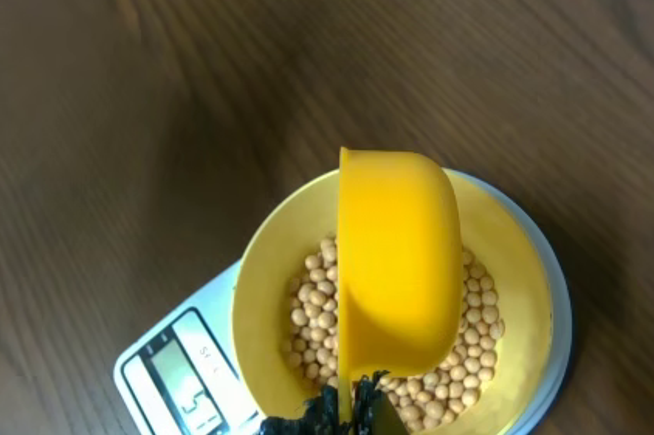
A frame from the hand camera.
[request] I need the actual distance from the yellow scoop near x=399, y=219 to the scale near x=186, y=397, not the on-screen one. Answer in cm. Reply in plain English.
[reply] The straight-line distance between the yellow scoop near x=399, y=219 and the scale near x=186, y=397 is 18.7 cm.
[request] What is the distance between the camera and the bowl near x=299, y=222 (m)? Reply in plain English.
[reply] Seen from the camera, the bowl near x=299, y=222 lies at a depth of 0.217 m.
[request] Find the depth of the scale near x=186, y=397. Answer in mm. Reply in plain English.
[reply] The scale near x=186, y=397 sits 259 mm from the camera.
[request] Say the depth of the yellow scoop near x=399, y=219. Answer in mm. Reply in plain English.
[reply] In camera coordinates, the yellow scoop near x=399, y=219 has a depth of 117 mm.
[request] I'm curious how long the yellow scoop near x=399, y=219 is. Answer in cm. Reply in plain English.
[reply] Along its longest axis, the yellow scoop near x=399, y=219 measures 5.6 cm.
